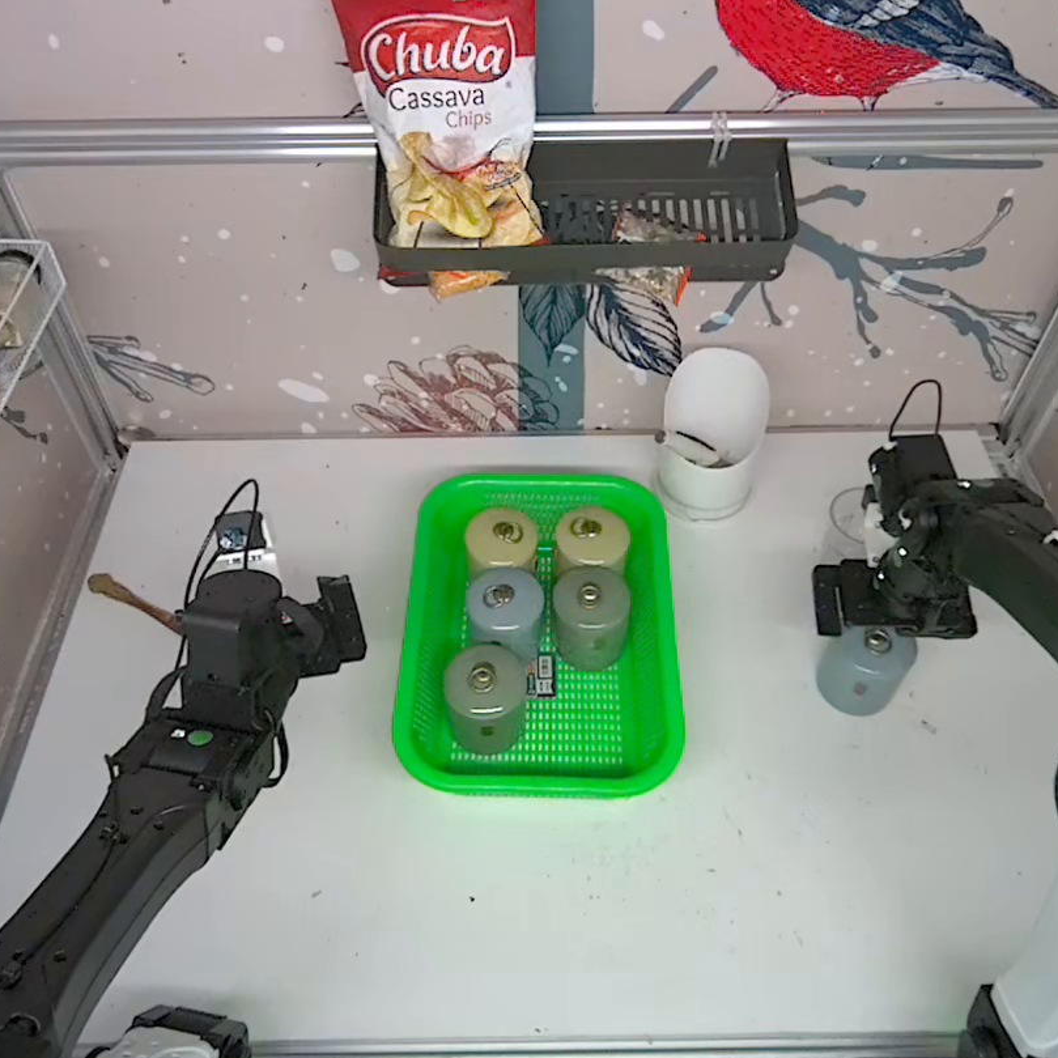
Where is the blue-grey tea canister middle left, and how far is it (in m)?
(504, 606), 0.951 m
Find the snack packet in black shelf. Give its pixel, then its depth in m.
(670, 281), 0.911 m
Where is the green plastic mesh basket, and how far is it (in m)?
(430, 628), 0.934 m
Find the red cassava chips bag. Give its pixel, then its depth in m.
(457, 128), 0.854 m
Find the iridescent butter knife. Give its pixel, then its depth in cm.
(97, 582), 108.2 cm
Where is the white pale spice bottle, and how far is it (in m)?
(0, 289), 0.873 m
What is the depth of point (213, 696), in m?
0.64
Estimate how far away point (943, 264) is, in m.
1.12
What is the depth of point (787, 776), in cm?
93.5
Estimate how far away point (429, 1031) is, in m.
0.80
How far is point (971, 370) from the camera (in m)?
1.23
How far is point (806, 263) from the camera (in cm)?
111.0
